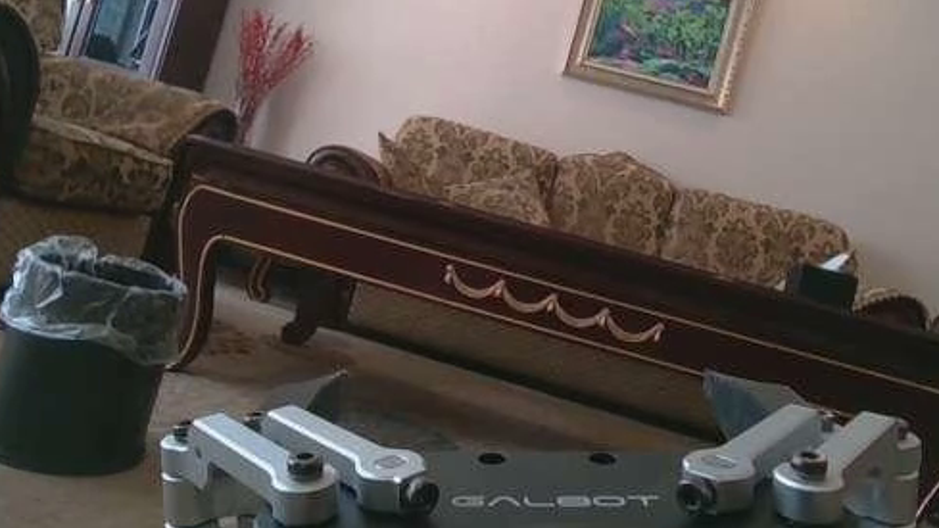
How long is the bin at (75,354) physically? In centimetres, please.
That's around 33.8 centimetres.
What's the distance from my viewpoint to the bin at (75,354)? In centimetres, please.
Around 96.5 centimetres.
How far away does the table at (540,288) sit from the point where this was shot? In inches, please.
59.5 inches, roughly.
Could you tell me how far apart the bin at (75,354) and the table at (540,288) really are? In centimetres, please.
My estimate is 83.9 centimetres.
